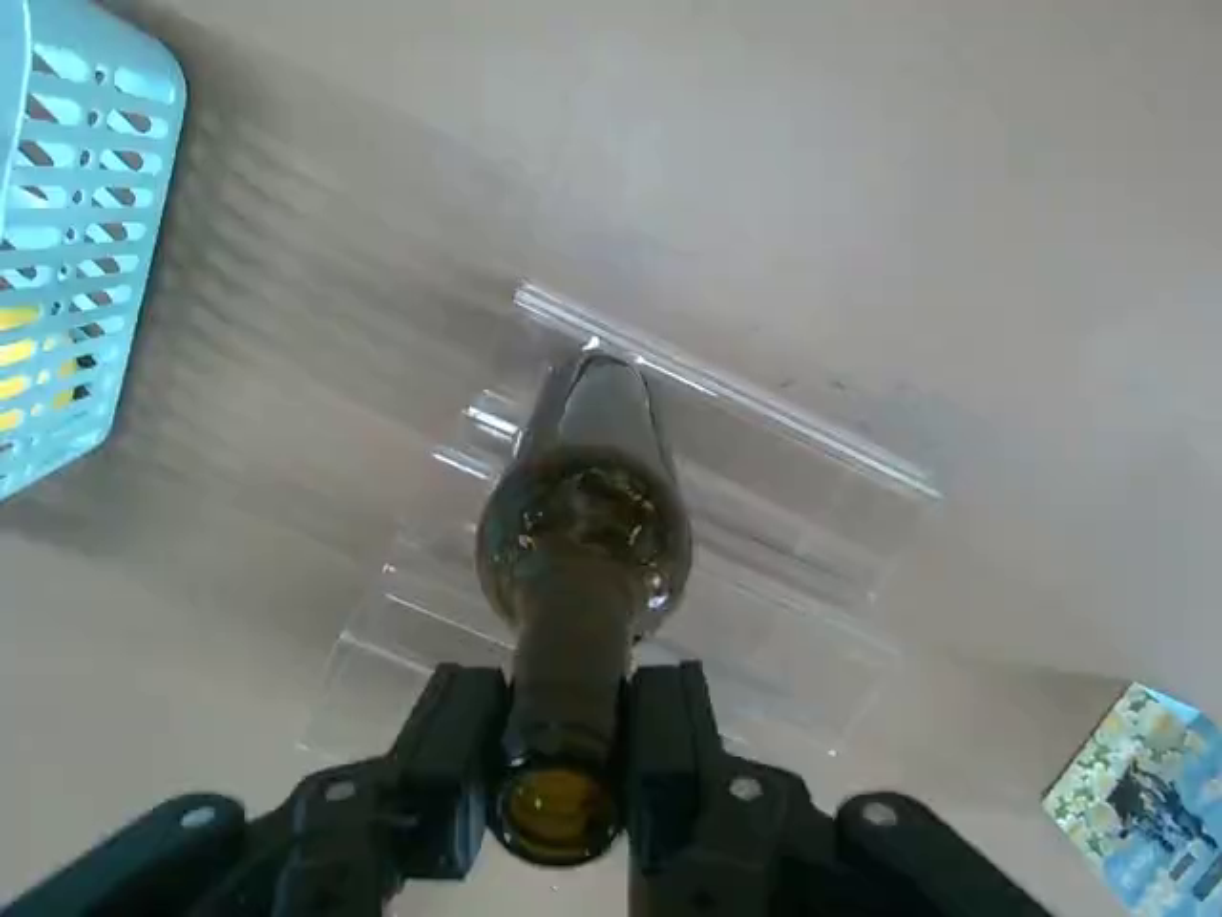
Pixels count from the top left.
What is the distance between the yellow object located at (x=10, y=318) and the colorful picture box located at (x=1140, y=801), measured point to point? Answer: 713 mm.
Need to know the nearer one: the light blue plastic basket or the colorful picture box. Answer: The light blue plastic basket.
